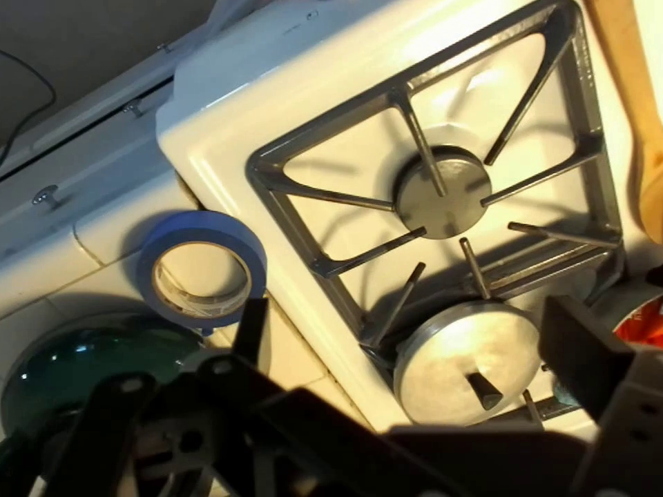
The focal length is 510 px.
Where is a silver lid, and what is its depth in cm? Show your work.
Pixel: (462, 366)
Edge pixels: (400, 403), (534, 324)
Apparent span = sqrt((534 - 400)**2 + (403 - 324)**2) = 156 px
Physical span ~ 14.9 cm
Distance = focal length * physical span / apparent span = 510 * 14.9 / 156 = 48.7 cm
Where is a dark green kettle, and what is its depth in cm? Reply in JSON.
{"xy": [97, 358], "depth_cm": 40.8}
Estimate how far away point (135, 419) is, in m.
0.096
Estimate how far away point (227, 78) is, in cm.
37.5
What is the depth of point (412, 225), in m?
0.440
